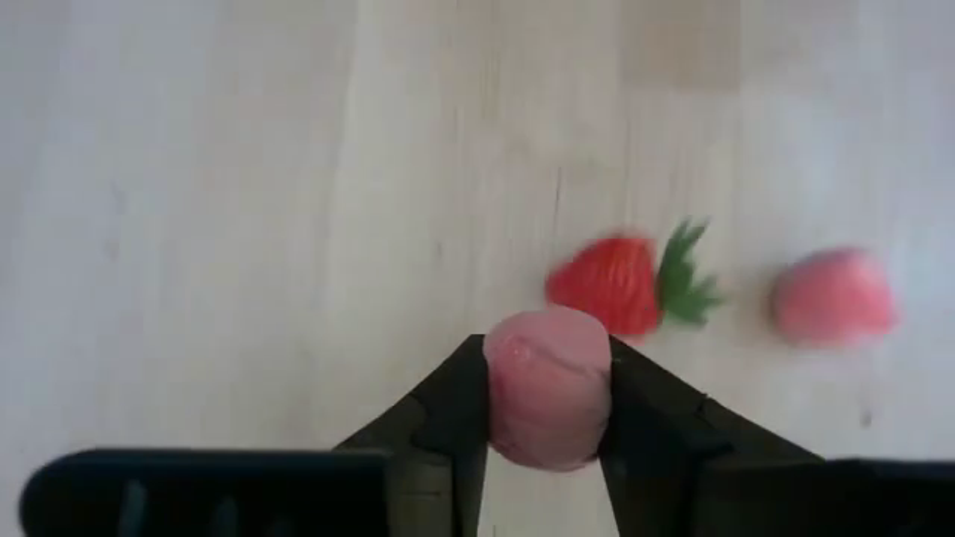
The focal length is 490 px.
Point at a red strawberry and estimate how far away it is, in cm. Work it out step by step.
Location: (612, 284)
Opposite edges: (548, 298), (694, 272)
Span in pixels = sqrt((694 - 548)^2 + (298 - 272)^2) = 148 px
True span: about 4.2 cm
Depth = focal length * true span / span in pixels = 490 * 4.2 / 148 = 13.9 cm
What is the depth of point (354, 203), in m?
0.150
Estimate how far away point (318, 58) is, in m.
0.157
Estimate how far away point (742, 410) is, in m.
0.152
